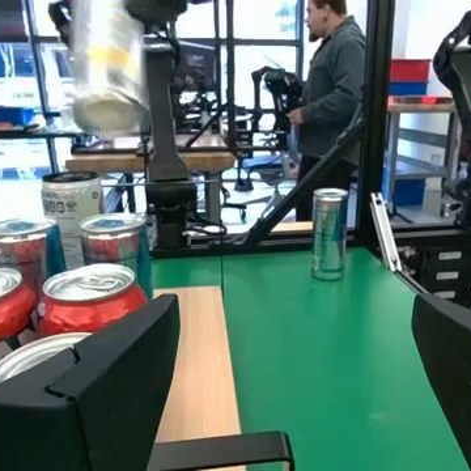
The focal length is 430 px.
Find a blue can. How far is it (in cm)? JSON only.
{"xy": [113, 233], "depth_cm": 33.6}
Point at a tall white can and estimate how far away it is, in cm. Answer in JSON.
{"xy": [72, 189], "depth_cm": 40.8}
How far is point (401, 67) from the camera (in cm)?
419.0
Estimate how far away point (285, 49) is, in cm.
395.3
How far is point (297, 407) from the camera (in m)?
0.404
